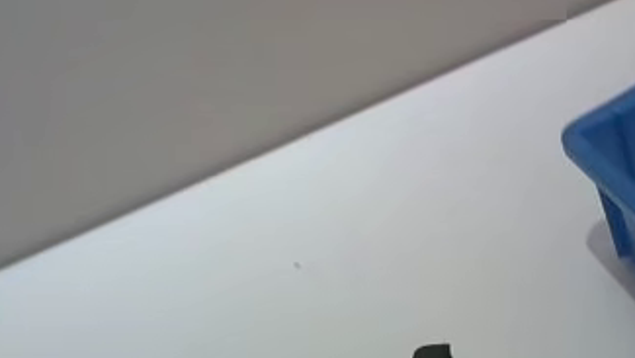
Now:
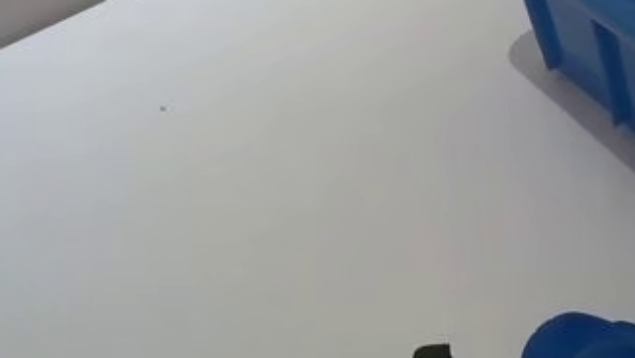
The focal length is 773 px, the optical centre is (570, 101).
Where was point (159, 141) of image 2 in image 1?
[293, 293]
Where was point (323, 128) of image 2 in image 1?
[428, 293]
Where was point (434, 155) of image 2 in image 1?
[520, 328]
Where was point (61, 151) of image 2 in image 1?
[213, 294]
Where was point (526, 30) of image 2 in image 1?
[602, 219]
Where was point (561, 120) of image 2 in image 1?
[628, 305]
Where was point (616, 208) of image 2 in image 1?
out of view
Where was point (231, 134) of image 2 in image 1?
[352, 292]
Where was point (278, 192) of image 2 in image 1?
[389, 349]
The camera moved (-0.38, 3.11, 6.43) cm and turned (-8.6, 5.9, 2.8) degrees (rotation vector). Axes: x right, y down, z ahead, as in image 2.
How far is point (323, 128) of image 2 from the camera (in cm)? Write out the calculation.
Same point in image 1: (428, 293)
Lens distortion: small
Corrected for the turn = (428, 293) rotated by (8.6, -5.9, -2.8) degrees = (355, 185)
Shift in y = 185 − 128 = 57 px
Pixels from centre = 185 − 101 = 84 px
Depth = (focal length × move down − pixels from centre × move ahead) ÷ shift = (773 × 3.11 − 84 × 6.43) ÷ 57 = (2404.03 − 540.12) ÷ 57 = 1863.91 ÷ 57 = 32.7 cm
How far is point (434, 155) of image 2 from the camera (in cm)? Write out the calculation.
Same point in image 1: (520, 328)
Lens distortion: small
Corrected for the turn = (520, 328) rotated by (8.6, -5.9, -2.8) degrees = (450, 212)
Shift in y = 212 − 155 = 57 px
Pixels from centre = 212 − 101 = 111 px
Depth = (focal length × move down − pixels from centre × move ahead) ÷ shift = (773 × 3.11 − 111 × 6.43) ÷ 57 = (2404.03 − 713.73) ÷ 57 = 1690.3 ÷ 57 = 29.7 cm
